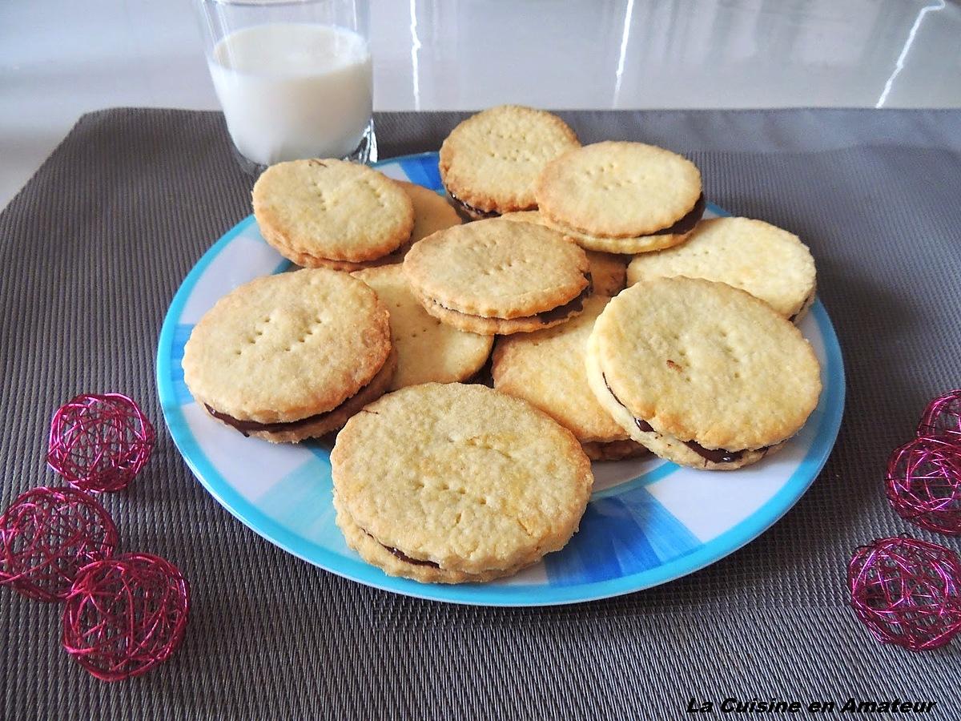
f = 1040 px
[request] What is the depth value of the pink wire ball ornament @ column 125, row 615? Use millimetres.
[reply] about 316 millimetres
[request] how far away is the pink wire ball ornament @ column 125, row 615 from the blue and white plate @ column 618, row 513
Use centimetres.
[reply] about 15.7 centimetres
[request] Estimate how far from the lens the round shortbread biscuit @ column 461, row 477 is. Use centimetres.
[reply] about 32.8 centimetres
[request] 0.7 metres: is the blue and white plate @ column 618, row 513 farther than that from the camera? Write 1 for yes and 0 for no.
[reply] 0
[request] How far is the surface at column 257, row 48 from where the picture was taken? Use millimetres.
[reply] about 472 millimetres
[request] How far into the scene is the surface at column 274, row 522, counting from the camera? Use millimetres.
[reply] about 328 millimetres
